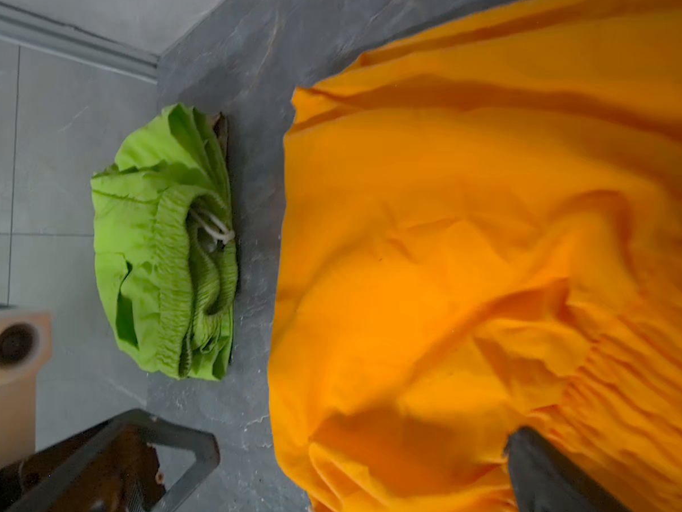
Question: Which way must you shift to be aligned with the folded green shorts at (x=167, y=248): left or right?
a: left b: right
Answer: a: left

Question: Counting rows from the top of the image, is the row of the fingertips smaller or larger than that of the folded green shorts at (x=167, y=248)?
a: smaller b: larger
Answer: b: larger

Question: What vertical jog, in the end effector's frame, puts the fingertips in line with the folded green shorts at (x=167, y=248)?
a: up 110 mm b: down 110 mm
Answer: b: down 110 mm

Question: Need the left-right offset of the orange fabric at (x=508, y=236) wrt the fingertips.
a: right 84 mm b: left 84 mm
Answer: a: right 84 mm

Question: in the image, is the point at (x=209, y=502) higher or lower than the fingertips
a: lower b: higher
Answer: a: lower

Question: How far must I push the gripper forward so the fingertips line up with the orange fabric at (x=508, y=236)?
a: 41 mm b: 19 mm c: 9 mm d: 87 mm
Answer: d: 87 mm

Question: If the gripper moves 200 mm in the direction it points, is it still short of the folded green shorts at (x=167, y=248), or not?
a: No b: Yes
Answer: b: Yes

